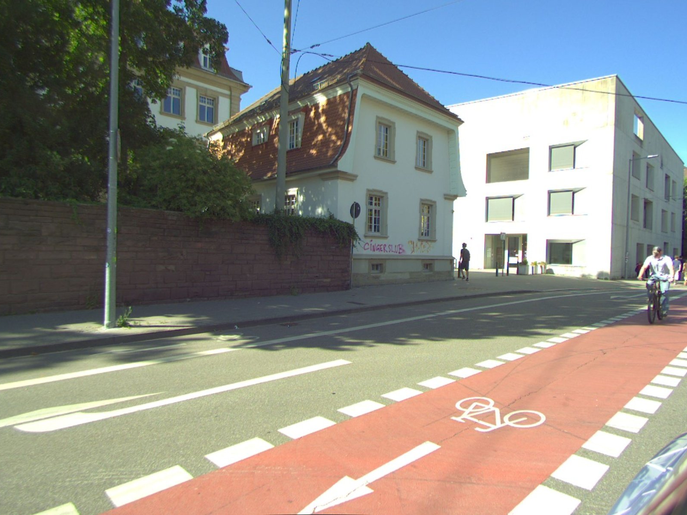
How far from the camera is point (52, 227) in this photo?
893 cm

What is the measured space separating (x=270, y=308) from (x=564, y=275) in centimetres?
2537

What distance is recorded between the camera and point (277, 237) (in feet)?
43.0

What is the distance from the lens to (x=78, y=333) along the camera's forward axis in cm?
713

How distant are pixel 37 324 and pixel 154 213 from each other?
3.80 meters

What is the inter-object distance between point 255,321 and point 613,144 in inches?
1205

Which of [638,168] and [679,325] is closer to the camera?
[679,325]

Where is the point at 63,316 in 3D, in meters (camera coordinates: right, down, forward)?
(-5.69, 1.17, 8.36)

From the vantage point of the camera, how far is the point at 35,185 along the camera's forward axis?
9.22 metres

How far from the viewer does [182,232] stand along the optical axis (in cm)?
1107

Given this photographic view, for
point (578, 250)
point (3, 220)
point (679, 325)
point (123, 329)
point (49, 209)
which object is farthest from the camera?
point (578, 250)

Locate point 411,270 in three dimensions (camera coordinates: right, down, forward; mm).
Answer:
(3100, 564, 19890)

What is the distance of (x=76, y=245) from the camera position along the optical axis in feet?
30.4

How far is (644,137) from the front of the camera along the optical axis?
3578cm

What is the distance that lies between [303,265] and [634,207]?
102ft

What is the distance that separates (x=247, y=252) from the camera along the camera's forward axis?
41.3 ft

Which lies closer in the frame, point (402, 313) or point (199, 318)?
point (199, 318)

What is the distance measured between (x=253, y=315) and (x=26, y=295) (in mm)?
4779

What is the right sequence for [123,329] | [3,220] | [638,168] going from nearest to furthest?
[123,329] < [3,220] < [638,168]

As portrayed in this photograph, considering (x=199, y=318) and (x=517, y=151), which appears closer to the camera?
(x=199, y=318)

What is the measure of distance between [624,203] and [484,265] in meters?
10.7

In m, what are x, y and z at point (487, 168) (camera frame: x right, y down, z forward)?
(12.22, -7.33, 37.20)

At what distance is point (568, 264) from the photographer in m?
32.3
